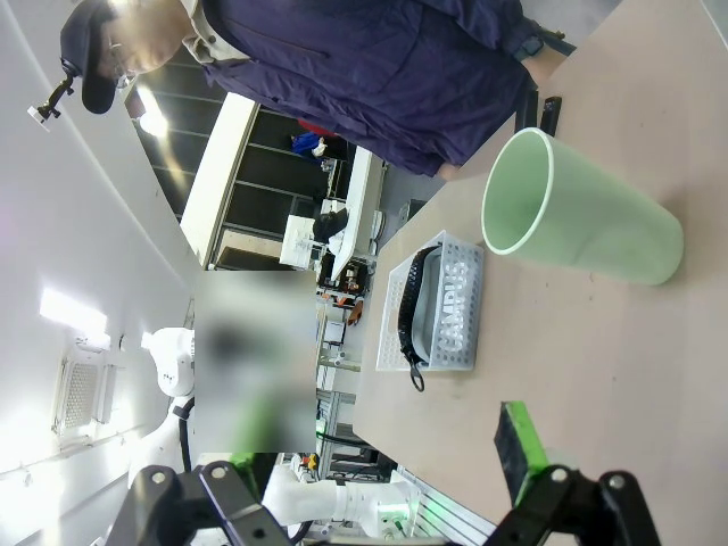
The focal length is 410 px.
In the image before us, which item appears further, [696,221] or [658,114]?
[658,114]

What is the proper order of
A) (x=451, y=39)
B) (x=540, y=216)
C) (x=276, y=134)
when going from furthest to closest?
(x=276, y=134), (x=451, y=39), (x=540, y=216)

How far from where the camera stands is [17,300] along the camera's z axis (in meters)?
1.755

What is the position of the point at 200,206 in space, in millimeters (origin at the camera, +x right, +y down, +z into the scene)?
(-2347, -1085, 5490)

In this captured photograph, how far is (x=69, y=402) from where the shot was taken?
7.729ft

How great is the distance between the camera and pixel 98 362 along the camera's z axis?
284.8cm

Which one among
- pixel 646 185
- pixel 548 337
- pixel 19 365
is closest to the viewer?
pixel 646 185

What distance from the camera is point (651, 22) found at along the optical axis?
0.976ft

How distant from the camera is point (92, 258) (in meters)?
2.663

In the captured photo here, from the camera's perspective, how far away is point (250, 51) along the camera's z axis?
2.044ft

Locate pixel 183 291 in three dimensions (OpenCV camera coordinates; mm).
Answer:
(-2511, 127, 5321)

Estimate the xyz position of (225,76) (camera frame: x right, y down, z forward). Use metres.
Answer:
(-0.267, -0.394, 0.691)

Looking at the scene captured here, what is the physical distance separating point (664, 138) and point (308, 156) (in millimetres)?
6174

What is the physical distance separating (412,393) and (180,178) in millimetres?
5240

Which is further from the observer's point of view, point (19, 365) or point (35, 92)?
point (19, 365)

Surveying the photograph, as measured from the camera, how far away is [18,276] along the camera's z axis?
1.749 m

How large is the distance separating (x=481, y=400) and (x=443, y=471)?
15.0cm

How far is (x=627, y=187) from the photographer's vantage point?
24.4 cm

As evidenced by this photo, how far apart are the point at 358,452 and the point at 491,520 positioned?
2317 millimetres

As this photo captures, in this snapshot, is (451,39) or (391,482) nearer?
(451,39)

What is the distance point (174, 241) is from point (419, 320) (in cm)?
473.8

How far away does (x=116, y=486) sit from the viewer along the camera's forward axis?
315.4 centimetres

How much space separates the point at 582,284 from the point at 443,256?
0.774 feet
